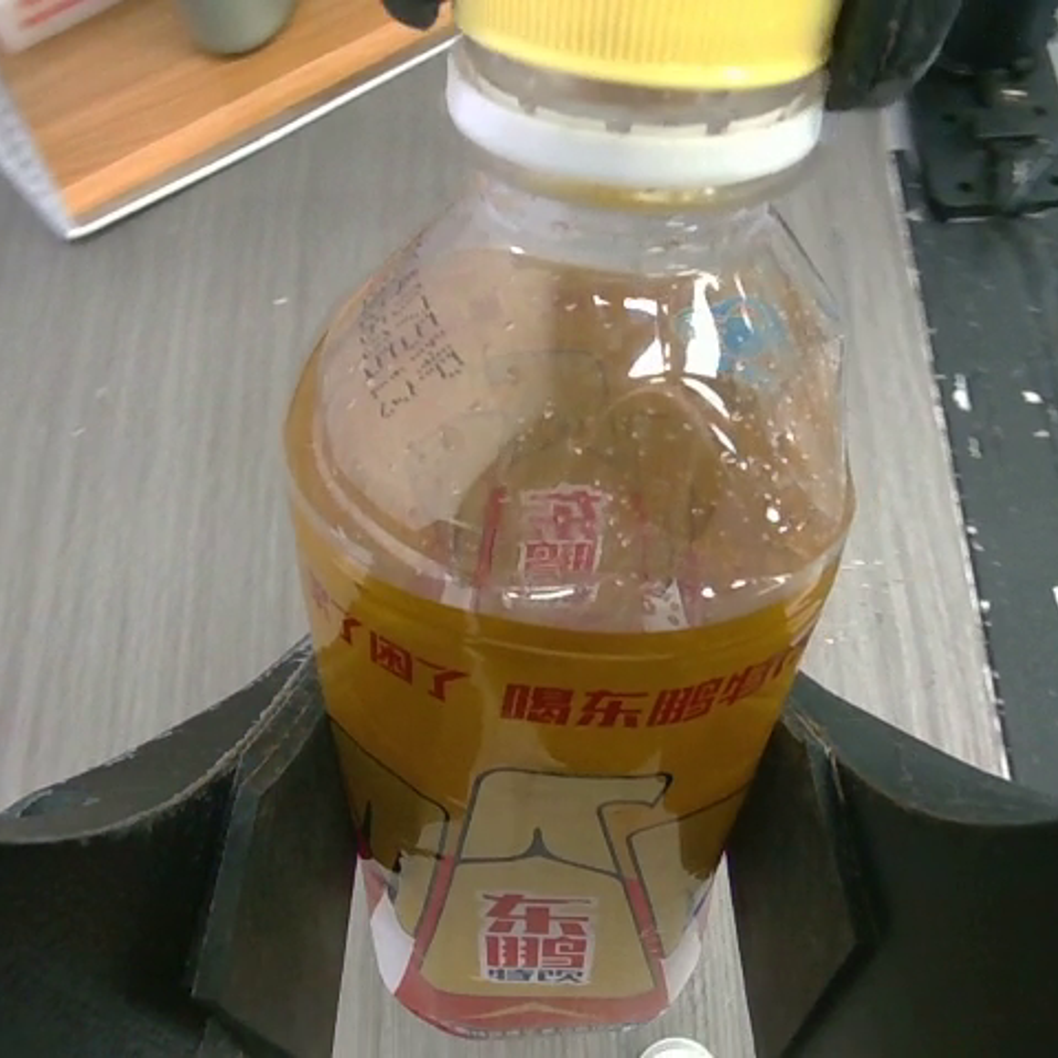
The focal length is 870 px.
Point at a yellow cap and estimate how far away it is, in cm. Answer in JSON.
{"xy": [704, 45], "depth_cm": 6.1}
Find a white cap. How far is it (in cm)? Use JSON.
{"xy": [532, 137], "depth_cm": 6.8}
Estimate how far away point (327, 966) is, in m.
0.108
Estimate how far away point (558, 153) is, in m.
0.068
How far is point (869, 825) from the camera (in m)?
0.070
